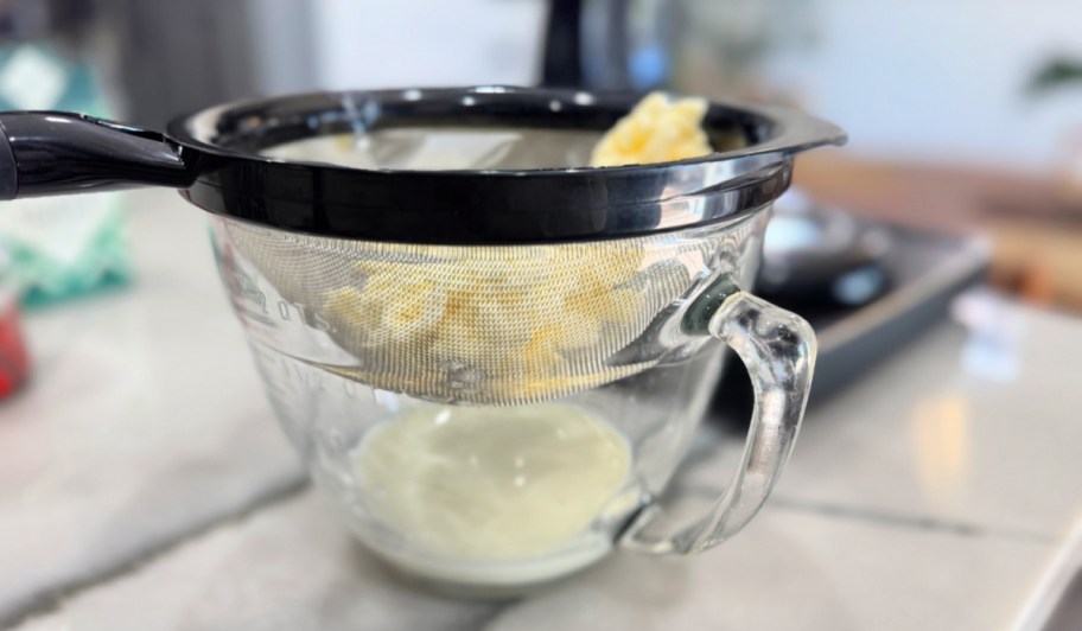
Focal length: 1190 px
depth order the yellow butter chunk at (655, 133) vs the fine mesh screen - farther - The yellow butter chunk
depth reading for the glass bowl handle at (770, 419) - 0.408 m
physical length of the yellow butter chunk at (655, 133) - 0.051 m
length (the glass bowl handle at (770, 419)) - 0.088 m
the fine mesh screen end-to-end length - 0.174 m
